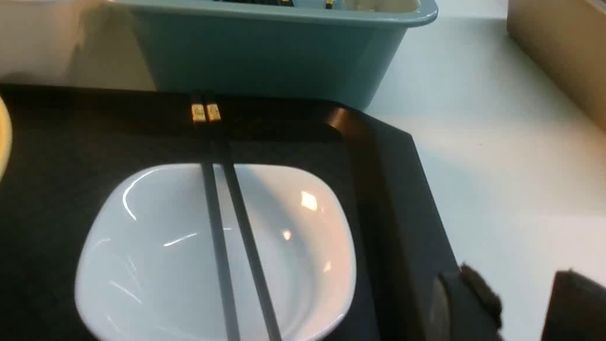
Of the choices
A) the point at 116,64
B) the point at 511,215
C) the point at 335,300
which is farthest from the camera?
the point at 116,64

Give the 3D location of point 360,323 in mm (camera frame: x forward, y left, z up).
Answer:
(262, -28, -75)

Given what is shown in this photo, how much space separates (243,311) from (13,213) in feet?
0.49

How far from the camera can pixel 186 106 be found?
396mm

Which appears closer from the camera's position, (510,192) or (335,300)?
(335,300)

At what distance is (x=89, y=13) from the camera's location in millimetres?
401

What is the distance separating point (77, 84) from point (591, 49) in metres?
0.40

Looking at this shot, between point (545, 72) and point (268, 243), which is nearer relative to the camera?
point (268, 243)

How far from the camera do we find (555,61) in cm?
47.5

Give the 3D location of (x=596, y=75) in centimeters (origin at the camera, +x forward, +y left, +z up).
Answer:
(41.8, -23.2, 7.5)

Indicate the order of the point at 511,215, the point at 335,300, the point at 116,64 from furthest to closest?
the point at 116,64, the point at 511,215, the point at 335,300

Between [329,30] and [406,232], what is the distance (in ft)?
0.50

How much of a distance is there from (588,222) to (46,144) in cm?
35.6

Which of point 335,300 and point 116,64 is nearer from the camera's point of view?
point 335,300

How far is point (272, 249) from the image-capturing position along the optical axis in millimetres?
288

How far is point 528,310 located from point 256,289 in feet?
0.47

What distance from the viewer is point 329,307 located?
0.24 meters

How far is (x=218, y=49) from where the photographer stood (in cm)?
37.2

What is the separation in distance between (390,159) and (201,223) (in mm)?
120

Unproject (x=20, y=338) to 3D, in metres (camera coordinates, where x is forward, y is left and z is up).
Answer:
(0.246, 0.128, -0.076)

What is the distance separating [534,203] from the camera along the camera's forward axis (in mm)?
351

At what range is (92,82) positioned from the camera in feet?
1.39

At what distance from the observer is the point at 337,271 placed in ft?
0.85
